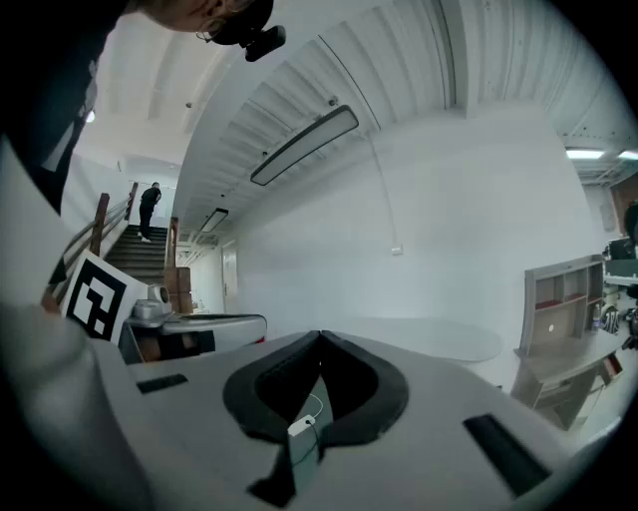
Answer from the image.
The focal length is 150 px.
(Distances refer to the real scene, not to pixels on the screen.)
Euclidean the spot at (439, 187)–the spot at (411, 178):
0.23 m.
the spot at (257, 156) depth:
1.41 m.
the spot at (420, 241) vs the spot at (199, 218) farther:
The spot at (199, 218).
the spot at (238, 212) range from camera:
2.64 m.
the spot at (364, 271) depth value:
1.28 m.
